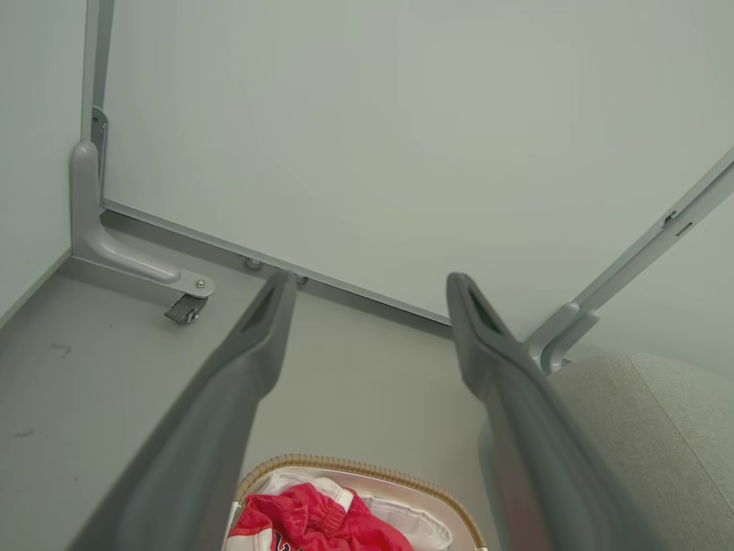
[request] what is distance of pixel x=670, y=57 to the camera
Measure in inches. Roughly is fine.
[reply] roughly 20 inches
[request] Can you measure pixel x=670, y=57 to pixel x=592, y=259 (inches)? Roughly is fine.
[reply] roughly 15 inches
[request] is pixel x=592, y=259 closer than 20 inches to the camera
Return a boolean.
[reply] false
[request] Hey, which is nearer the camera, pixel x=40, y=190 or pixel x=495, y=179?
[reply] pixel x=40, y=190
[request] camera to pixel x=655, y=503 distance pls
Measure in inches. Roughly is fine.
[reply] roughly 17 inches
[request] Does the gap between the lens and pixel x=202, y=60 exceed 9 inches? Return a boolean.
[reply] true
